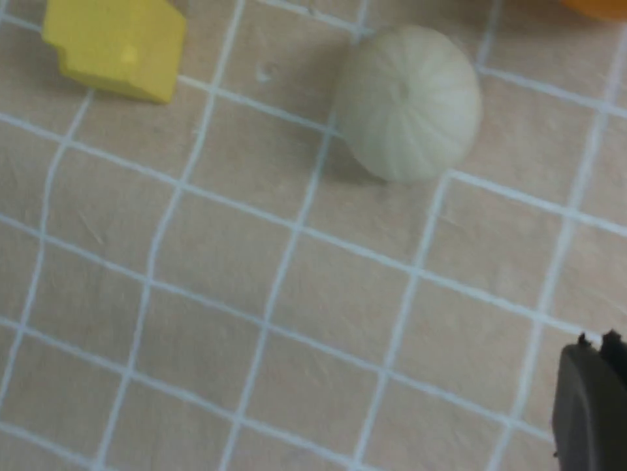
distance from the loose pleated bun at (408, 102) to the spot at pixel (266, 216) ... 0.072 metres
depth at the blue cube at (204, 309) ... not in the image
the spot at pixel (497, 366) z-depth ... 0.209 metres
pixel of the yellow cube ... (117, 50)
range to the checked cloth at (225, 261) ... 0.229 metres
